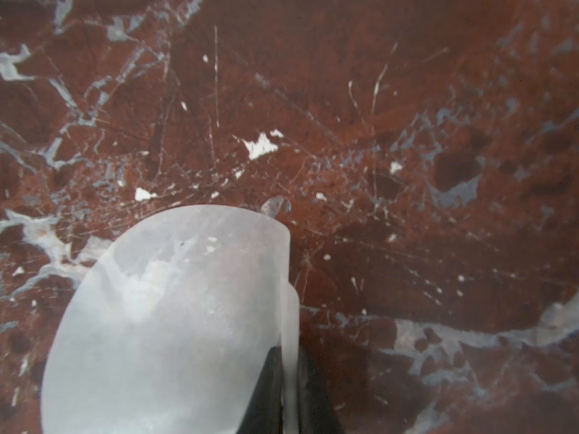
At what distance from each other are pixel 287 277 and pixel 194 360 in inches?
1.94

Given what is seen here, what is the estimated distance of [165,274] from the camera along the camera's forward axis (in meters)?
0.10

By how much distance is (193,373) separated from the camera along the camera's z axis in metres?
0.10

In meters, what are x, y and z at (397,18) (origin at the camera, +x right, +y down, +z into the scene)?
(0.040, -0.069, 0.091)

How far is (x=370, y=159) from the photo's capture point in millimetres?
94

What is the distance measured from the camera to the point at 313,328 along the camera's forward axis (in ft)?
0.32

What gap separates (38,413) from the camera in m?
0.10

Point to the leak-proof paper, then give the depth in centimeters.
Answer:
(173,319), 9.8 centimeters

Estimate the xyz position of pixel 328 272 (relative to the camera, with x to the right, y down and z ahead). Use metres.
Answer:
(0.015, 0.020, 0.096)

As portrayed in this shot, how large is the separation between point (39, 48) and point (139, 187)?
2.56 inches

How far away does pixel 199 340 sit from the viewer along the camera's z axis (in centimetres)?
9.8

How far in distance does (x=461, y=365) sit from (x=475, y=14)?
0.405 feet

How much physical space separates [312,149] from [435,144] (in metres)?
0.05

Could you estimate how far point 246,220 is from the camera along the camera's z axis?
96mm

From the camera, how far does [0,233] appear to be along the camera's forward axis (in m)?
0.10
